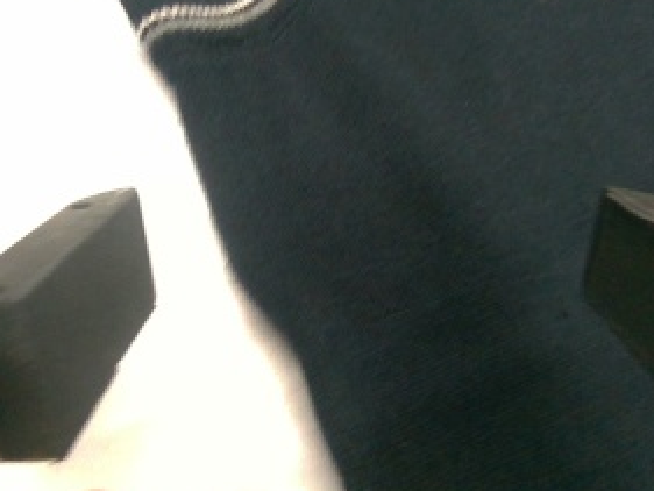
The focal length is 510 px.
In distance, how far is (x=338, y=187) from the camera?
0.133 metres

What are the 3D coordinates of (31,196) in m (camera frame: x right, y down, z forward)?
(-0.072, -0.012, 0.125)

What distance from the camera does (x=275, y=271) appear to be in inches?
4.79

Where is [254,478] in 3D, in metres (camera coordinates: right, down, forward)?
(-0.014, 0.046, 0.100)

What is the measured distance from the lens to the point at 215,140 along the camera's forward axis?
14.0cm

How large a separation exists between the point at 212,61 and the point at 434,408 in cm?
11.7

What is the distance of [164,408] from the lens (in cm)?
10.5

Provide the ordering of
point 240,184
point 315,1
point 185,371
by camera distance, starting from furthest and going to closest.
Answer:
point 315,1 > point 240,184 > point 185,371

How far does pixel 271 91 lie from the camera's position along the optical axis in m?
0.149

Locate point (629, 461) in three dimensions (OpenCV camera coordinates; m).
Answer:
(0.067, 0.048, 0.109)

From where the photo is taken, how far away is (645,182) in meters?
0.144

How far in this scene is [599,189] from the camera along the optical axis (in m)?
0.140

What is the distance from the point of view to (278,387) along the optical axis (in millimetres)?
110

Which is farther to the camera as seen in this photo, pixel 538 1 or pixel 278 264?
pixel 538 1

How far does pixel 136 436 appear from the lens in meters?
0.102

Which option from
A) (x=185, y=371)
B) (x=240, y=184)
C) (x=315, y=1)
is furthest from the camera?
(x=315, y=1)

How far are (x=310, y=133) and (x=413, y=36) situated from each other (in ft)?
0.176

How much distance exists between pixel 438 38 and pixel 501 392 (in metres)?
0.113

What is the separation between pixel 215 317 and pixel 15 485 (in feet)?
0.157

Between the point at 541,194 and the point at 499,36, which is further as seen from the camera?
the point at 499,36

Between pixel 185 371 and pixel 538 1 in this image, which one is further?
pixel 538 1

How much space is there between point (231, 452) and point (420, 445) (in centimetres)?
3.9

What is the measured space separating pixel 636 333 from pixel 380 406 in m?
0.052
